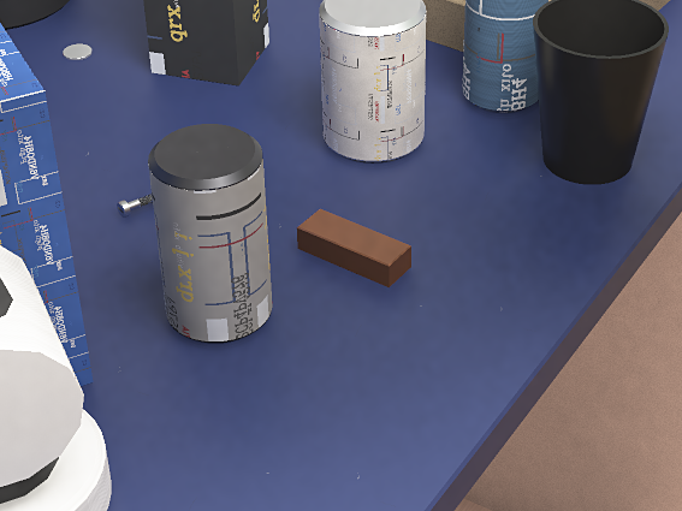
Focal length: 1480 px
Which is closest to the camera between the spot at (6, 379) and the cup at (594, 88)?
the spot at (6, 379)
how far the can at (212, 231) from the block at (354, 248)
129 mm
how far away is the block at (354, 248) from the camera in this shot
948 mm
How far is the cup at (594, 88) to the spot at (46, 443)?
444 mm
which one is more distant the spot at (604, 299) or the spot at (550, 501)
the spot at (550, 501)
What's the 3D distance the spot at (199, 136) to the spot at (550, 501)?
1144 mm
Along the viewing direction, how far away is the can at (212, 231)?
849 mm
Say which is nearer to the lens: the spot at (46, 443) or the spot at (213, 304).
the spot at (46, 443)
